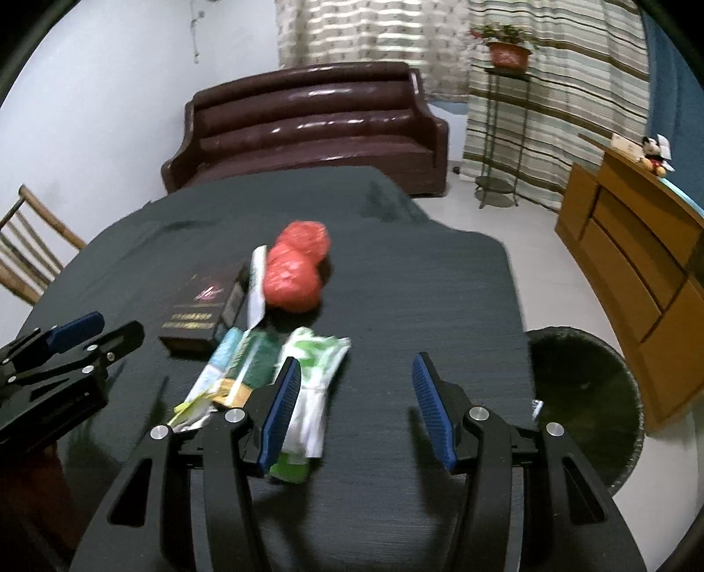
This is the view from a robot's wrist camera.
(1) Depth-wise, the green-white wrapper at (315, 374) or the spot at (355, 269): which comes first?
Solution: the green-white wrapper at (315, 374)
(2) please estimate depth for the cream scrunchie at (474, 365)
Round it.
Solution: not found
